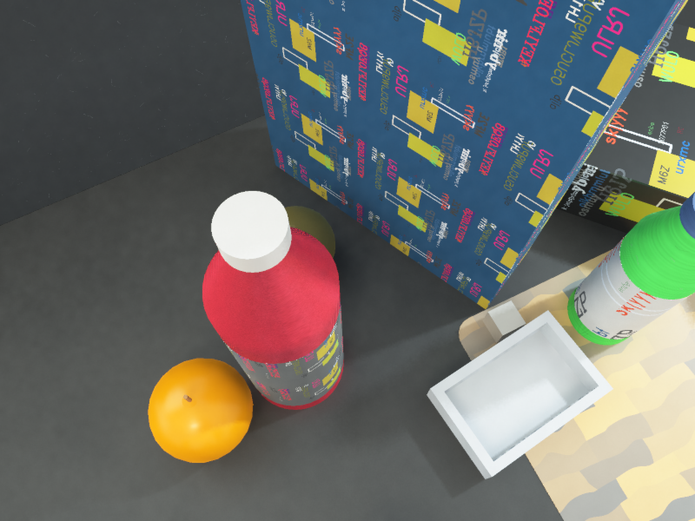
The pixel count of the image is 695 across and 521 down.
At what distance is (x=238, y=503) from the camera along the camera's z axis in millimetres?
385

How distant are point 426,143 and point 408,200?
67 mm

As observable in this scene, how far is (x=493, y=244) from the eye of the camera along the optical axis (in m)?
0.359

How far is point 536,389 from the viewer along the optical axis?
410 millimetres

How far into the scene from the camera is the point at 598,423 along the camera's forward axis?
0.403 metres

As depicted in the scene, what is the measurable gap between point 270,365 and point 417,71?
0.161 m

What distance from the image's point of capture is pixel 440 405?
394mm

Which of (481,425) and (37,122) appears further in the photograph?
(37,122)

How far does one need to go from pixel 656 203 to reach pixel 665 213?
0.106 meters

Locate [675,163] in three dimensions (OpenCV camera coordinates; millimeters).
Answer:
(231, -68, 414)

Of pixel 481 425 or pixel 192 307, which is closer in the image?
pixel 481 425

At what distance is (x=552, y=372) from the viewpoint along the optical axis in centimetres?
41.5

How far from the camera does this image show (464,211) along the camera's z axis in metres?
0.353

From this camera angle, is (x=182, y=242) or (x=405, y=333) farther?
(x=182, y=242)

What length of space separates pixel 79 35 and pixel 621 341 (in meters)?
0.529

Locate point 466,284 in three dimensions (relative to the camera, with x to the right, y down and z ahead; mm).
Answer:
(86, 17, 427)

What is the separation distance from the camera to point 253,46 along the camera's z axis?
367mm
